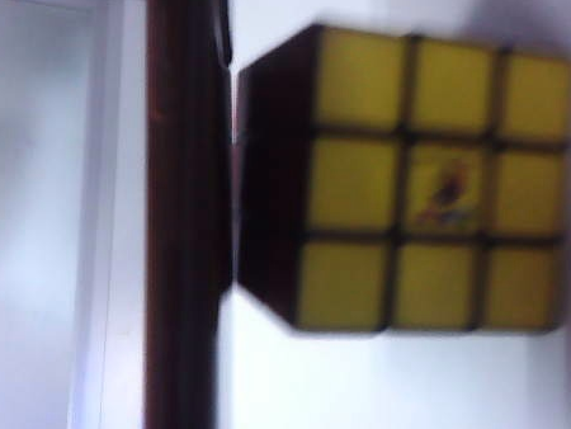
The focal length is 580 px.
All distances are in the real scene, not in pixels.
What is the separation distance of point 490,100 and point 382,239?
3.4cm

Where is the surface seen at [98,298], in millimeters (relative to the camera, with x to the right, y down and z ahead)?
(-211, 95, 638)

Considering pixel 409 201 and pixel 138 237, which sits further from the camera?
pixel 138 237

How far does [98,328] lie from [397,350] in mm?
518

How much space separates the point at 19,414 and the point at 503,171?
644 millimetres

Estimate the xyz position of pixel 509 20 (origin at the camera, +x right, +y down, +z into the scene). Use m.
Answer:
(0.055, -0.047, 0.148)

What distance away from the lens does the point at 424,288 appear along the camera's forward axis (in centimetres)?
11.3

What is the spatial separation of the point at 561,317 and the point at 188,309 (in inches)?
3.63

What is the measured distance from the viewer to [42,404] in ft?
2.051

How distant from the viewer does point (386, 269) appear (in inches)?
4.32

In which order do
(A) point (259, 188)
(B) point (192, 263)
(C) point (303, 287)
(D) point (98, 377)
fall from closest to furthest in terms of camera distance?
(B) point (192, 263) → (C) point (303, 287) → (A) point (259, 188) → (D) point (98, 377)

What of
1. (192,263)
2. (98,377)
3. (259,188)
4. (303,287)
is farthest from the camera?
(98,377)

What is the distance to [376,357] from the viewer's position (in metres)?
0.202

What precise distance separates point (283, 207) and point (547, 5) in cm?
7.7

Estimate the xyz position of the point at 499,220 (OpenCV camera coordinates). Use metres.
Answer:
(0.043, 0.001, 0.118)

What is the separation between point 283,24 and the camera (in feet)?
1.072

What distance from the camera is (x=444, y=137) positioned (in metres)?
0.113

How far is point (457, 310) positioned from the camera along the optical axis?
0.380 feet

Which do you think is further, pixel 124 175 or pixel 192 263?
pixel 124 175

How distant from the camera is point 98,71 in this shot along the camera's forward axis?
66.2cm

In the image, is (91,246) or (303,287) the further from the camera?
(91,246)

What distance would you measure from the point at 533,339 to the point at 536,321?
0.012 m

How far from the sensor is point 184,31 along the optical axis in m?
0.068
